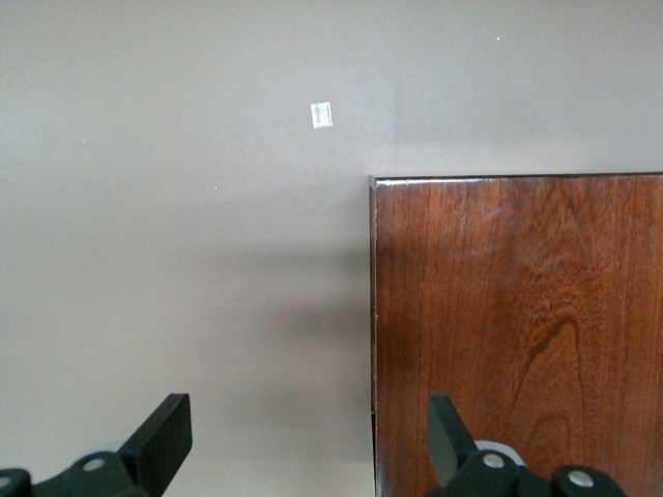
In the camera on the hand, the small white tag is how much up or down from the gripper center line?
=> up: 20.9 centimeters
Depth reading at the small white tag?
=> roughly 50.0 centimeters
